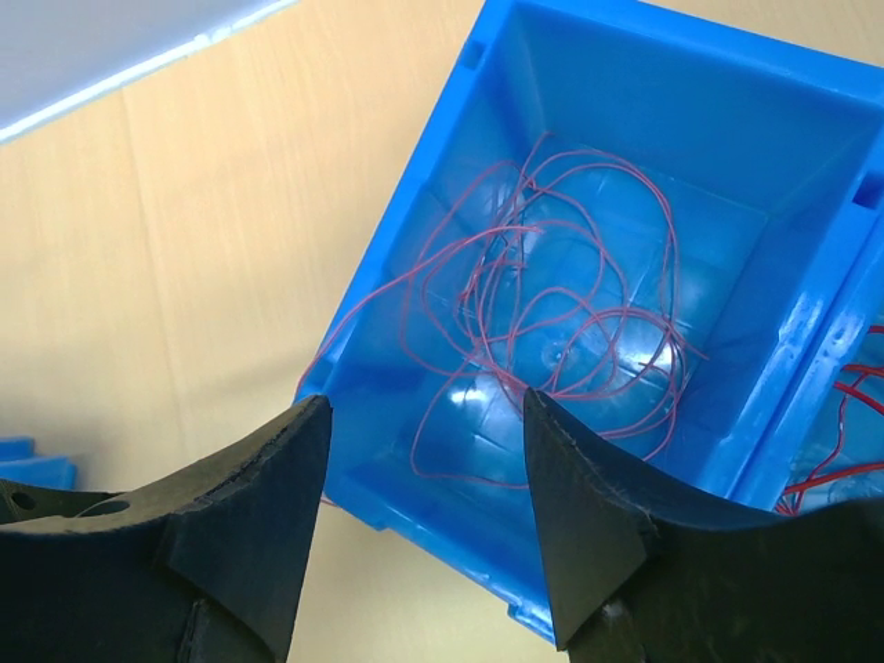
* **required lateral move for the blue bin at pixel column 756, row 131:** Right.
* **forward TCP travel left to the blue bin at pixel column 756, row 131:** 11.3cm.
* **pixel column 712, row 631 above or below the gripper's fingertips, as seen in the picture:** Below.
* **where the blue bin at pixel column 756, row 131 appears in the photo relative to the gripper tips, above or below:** Above.
